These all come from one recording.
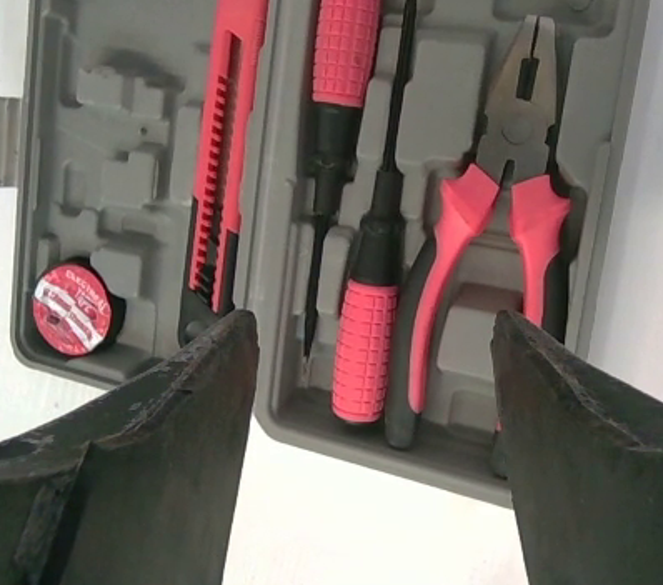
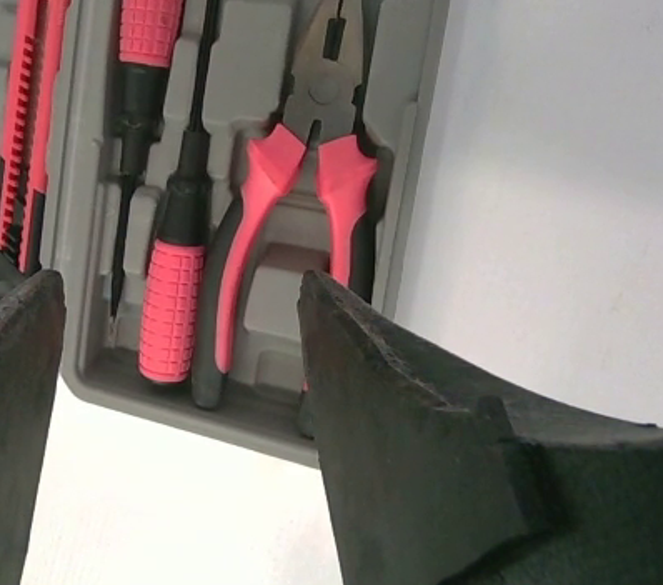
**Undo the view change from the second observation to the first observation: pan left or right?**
right

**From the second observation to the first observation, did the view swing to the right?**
no

